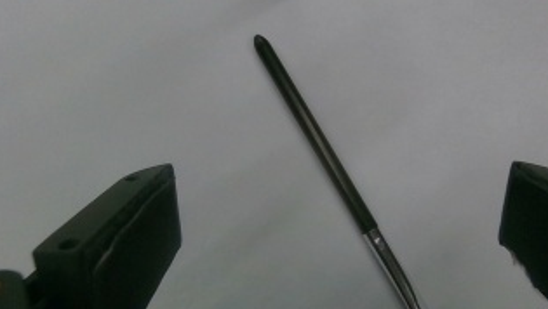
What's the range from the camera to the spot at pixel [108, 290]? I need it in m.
0.067

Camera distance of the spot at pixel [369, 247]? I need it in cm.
15.9

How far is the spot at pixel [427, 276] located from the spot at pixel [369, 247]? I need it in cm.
2.7

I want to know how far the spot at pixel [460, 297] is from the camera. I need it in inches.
6.0

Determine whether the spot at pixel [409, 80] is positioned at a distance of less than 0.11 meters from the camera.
no

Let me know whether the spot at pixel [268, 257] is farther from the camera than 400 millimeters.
no

